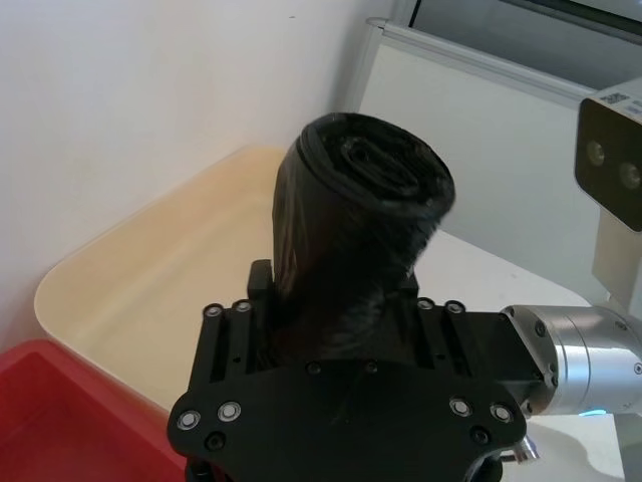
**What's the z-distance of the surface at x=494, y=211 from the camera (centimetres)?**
75.6

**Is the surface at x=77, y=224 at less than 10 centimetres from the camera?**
no

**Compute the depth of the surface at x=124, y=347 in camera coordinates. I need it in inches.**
14.3

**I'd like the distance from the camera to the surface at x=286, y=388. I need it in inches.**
4.1

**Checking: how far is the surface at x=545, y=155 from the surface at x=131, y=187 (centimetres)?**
64.9

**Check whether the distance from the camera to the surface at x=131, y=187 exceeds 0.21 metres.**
yes

